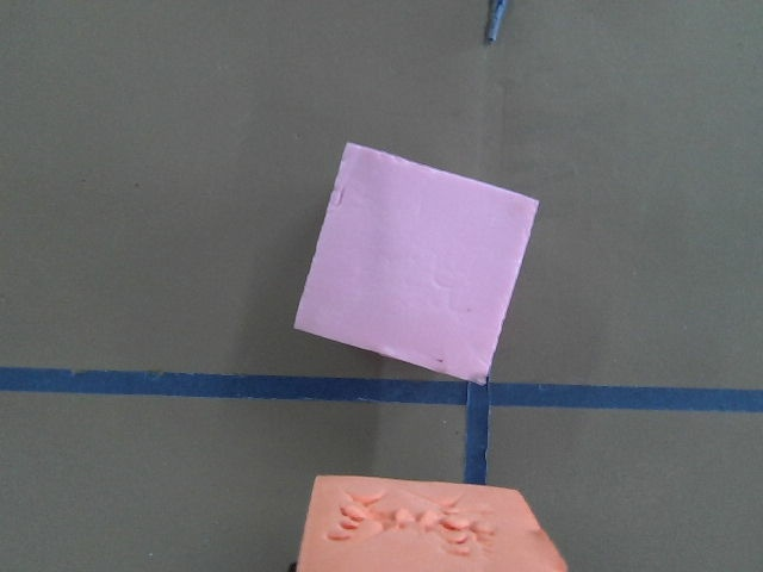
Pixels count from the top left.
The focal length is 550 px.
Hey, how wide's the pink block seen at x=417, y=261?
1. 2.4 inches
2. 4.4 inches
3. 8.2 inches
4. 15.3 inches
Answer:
1
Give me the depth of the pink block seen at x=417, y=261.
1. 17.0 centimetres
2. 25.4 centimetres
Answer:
1
